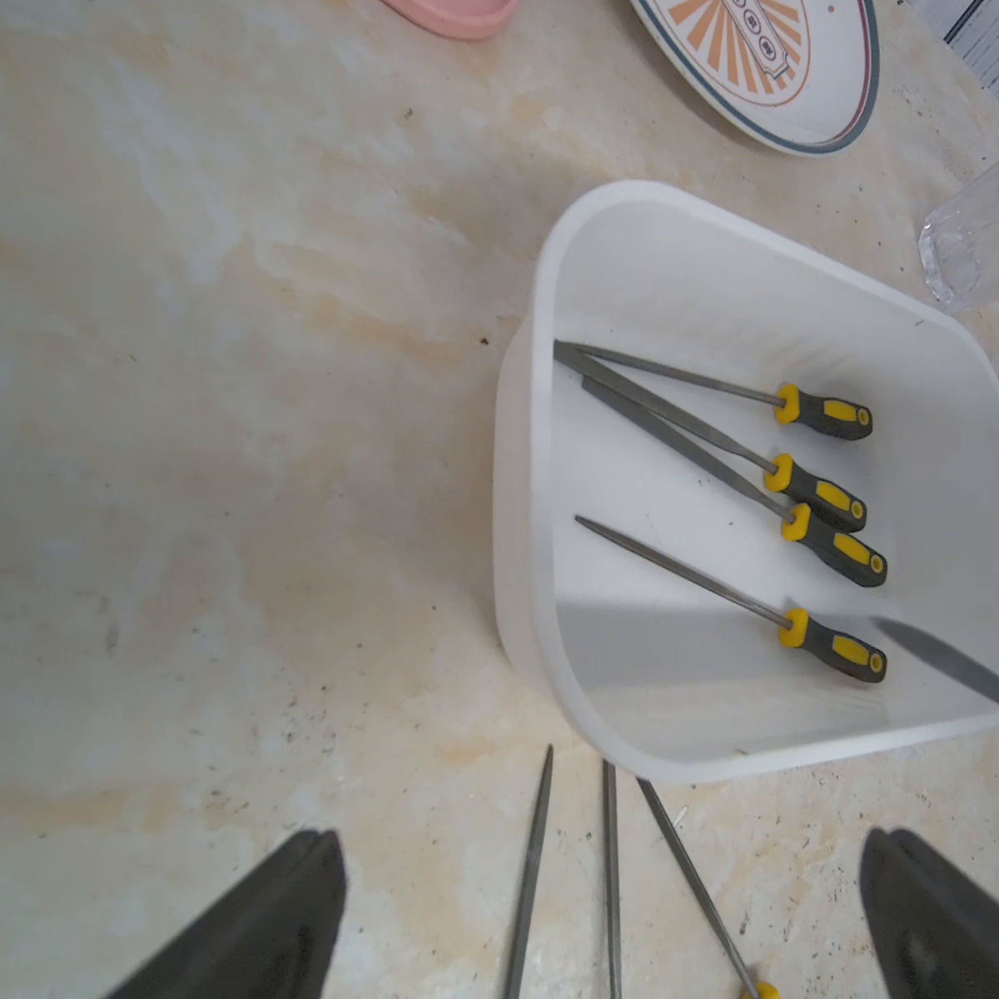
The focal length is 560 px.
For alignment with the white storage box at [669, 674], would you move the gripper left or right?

Easy: right.

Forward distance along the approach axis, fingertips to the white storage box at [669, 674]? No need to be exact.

Close to 11 cm.

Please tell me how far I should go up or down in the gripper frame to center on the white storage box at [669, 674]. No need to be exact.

Shift 7 cm down.

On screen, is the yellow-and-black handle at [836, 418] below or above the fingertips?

In the photo, the yellow-and-black handle at [836, 418] is above the fingertips.

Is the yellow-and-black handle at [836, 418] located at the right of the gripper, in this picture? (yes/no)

Yes.

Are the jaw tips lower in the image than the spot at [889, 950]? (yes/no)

No.

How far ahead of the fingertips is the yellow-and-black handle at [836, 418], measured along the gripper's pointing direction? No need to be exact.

19 cm ahead.

